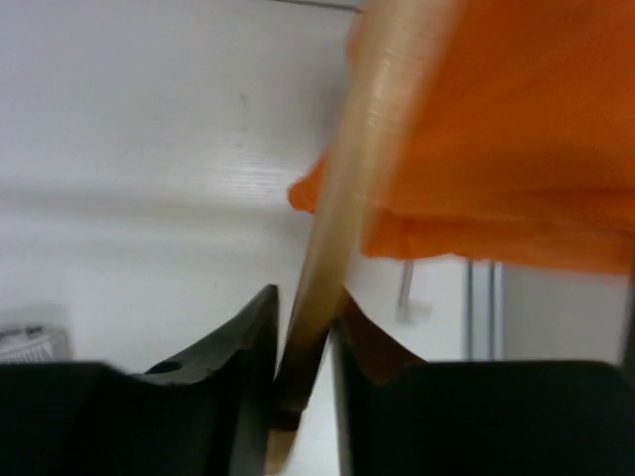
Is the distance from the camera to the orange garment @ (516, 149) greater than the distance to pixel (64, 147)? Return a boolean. False
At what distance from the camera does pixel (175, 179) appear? The depth is 16.3 in.
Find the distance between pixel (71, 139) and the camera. Roughly 15.7 in from the viewpoint.
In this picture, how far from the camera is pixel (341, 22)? About 17.9 in.
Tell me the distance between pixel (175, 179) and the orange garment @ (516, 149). roughly 14.0 in
